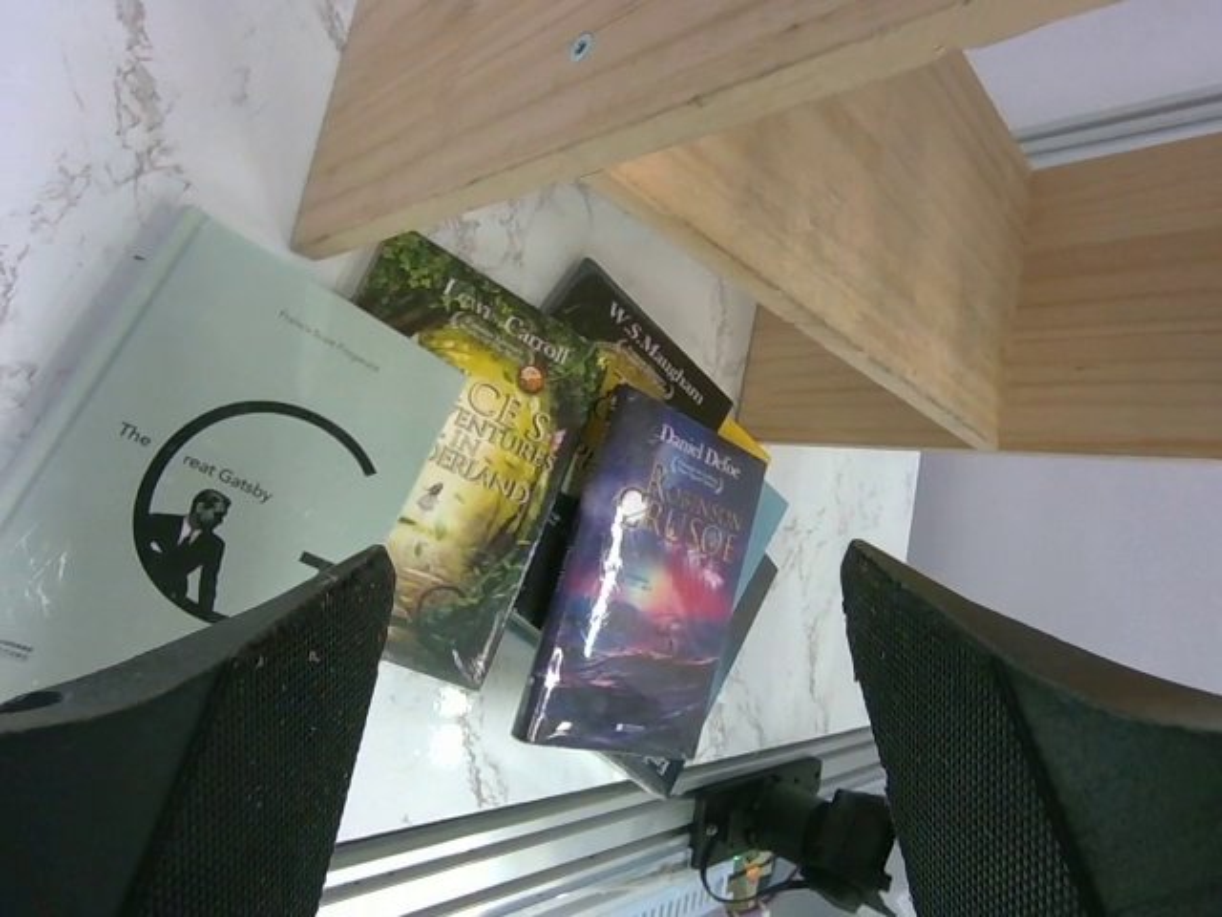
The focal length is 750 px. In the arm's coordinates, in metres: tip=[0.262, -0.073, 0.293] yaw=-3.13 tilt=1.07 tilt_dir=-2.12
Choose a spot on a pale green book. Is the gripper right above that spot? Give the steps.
Pale green book: pixel (239, 438)
Spot straight below the gripper: (223, 486)
Offset right in the image ≈ 0.008 m
Offset up in the image ≈ 0.022 m
Image right, in the arm's axes = (cos(yaw), sin(yaw)) = (cos(-3.13), sin(-3.13)) = (-1.000, -0.012)
Image up, in the arm's axes = (-sin(yaw), cos(yaw)) = (0.012, -1.000)
Move = offset right · image right + offset up · image up = 0.008 · (-1.000, -0.012) + 0.022 · (0.012, -1.000) = (-0.008, -0.022) m
New position = tip + move = (0.262, -0.073) + (-0.008, -0.022) = (0.254, -0.095) m
Distance to move = √((-0.008)² + (-0.022)²) = 0.023 m
Lined up (within 0.02 m)? 0.023 ≥ 0.02, so no
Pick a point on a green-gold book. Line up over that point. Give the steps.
Green-gold book: pixel (468, 526)
Spot straight below the gripper: (223, 486)
Offset right in the image ≈ 0.127 m
Offset up in the image ≈ -0.028 m
Image right, in the arm's axes = (cos(yaw), sin(yaw)) = (cos(-3.13), sin(-3.13)) = (-1.000, -0.012)
Image up, in the arm's axes = (-sin(yaw), cos(yaw)) = (0.012, -1.000)
Move = offset right · image right + offset up · image up = 0.127 · (-1.000, -0.012) + (-0.028) · (0.012, -1.000) = (-0.127, 0.026) m
New position = tip + move = (0.262, -0.073) + (-0.127, 0.026) = (0.135, -0.047) m
Distance to move = √((-0.127)² + 0.026²) = 0.130 m
Already lined up (within 0.02 m)? 0.130 ≥ 0.02, so no
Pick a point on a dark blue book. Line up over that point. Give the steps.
Dark blue book: pixel (642, 602)
Spot straight below the gripper: (223, 486)
Offset right in the image ≈ 0.231 m
Offset up in the image ≈ -0.084 m
Image right, in the arm's axes = (cos(yaw), sin(yaw)) = (cos(-3.13), sin(-3.13)) = (-1.000, -0.012)
Image up, in the arm's axes = (-sin(yaw), cos(yaw)) = (0.012, -1.000)
Move = offset right · image right + offset up · image up = 0.231 · (-1.000, -0.012) + (-0.084) · (0.012, -1.000) = (-0.232, 0.081) m
New position = tip + move = (0.262, -0.073) + (-0.232, 0.081) = (0.030, 0.008) m
Distance to move = √((-0.232)² + 0.081²) = 0.246 m
Already lined up (within 0.02 m)? 0.246 ≥ 0.02, so no
